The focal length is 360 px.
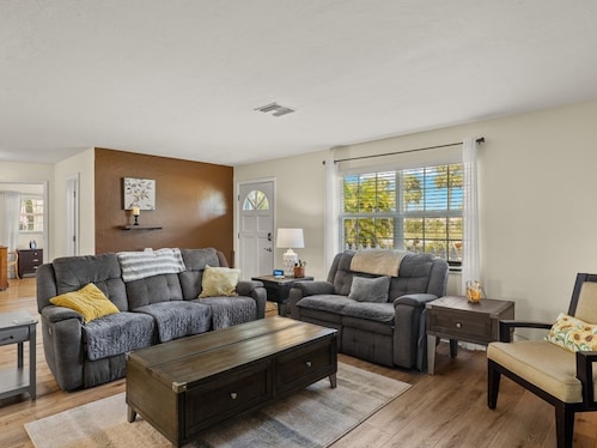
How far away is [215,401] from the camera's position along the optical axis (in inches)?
83.0

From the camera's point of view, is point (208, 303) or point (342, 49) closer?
point (342, 49)

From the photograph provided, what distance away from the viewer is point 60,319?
9.52 ft

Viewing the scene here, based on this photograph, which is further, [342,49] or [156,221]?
[156,221]

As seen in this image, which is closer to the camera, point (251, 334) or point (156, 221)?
point (251, 334)

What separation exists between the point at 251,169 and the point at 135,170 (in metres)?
1.92

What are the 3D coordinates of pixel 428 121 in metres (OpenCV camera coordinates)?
(1.39, -1.09, 3.88)

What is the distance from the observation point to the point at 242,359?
2.31m

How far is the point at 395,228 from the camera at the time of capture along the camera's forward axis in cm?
461

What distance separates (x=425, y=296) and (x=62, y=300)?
3.34 m

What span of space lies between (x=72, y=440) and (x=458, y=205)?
4.01 metres

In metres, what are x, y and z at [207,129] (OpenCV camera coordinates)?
(-1.05, -1.08, 4.17)

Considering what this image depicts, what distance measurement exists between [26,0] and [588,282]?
12.8 feet

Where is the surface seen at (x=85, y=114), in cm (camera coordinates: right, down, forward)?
(-208, -107, 353)

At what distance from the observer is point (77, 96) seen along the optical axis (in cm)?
304

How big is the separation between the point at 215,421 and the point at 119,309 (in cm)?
207

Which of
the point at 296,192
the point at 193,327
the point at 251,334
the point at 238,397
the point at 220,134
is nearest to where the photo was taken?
the point at 238,397

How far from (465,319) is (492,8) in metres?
2.28

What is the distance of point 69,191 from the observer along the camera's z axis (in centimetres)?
600

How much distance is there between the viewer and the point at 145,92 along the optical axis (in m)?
2.98

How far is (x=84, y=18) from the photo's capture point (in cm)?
188

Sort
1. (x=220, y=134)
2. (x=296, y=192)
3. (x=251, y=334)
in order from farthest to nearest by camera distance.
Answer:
(x=296, y=192)
(x=220, y=134)
(x=251, y=334)

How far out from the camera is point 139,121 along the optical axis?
12.5 ft
